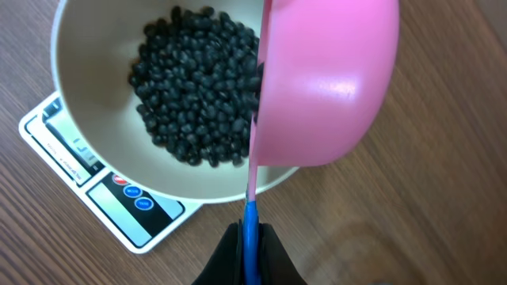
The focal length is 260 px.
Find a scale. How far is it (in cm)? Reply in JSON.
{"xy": [141, 216], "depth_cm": 22.1}
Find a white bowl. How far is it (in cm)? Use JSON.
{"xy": [97, 39], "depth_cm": 16.5}
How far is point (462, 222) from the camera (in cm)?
30.4
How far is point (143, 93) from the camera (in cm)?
19.5
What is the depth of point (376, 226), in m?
0.283
